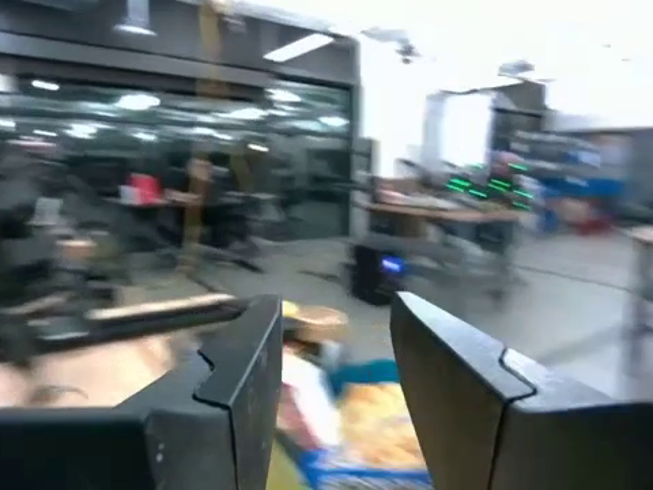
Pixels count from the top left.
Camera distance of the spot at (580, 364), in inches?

102.5

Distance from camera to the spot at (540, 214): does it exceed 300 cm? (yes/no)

Yes.

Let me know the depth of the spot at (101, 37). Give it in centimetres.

410.2

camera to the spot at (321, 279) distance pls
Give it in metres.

4.389

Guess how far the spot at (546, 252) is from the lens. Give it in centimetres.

494.9

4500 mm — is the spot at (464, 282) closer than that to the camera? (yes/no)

Yes.

